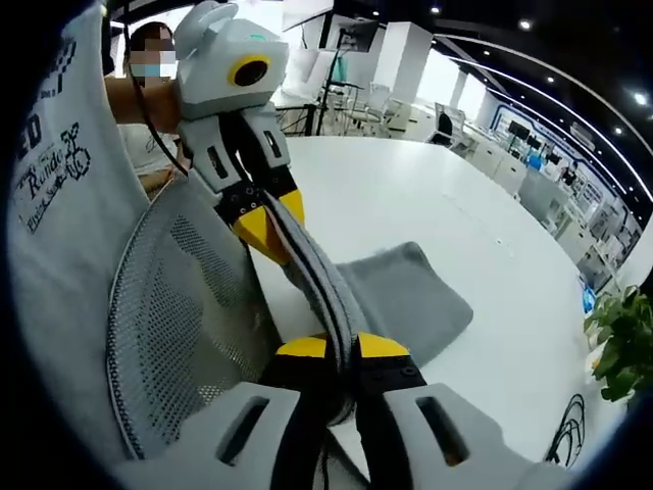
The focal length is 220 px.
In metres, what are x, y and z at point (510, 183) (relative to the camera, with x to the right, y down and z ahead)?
(2.091, -0.656, 1.918)

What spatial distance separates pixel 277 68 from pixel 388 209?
40.0 centimetres

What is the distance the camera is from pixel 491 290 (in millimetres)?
352

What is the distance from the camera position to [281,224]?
0.136 metres

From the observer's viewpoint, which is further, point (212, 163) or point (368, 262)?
point (368, 262)

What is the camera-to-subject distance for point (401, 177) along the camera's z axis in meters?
0.623

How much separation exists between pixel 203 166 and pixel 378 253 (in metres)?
0.310

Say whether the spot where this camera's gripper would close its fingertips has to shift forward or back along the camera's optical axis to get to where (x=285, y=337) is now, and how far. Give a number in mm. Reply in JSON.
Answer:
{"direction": "forward", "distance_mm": 112}

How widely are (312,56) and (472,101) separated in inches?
263.92

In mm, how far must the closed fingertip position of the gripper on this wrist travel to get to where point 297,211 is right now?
92

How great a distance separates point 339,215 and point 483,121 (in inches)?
296.35

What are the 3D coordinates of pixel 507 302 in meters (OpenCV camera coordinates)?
(0.358, 0.138, 0.333)

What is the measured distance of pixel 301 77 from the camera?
2.427 ft

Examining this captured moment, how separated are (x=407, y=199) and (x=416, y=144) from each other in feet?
2.075

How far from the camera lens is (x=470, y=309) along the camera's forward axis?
31.1 centimetres

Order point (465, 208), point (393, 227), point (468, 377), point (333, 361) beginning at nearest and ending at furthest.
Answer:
point (333, 361), point (468, 377), point (393, 227), point (465, 208)

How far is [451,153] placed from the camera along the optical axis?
41.41 inches

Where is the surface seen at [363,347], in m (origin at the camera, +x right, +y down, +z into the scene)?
(0.012, 0.050, 0.088)

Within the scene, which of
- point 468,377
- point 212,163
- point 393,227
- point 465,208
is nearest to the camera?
point 212,163

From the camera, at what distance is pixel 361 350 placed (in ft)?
0.279

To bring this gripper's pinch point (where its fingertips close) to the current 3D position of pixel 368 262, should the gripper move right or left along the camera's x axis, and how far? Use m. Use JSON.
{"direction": "right", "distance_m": 0.040}

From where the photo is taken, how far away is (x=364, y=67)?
3.620 metres

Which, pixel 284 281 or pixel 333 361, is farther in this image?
pixel 284 281

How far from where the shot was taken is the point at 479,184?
2.590ft

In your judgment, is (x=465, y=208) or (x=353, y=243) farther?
(x=465, y=208)

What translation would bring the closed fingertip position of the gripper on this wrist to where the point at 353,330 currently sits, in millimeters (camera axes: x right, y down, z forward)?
(-3, -7, -24)

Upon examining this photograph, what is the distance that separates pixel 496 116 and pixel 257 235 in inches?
311.33
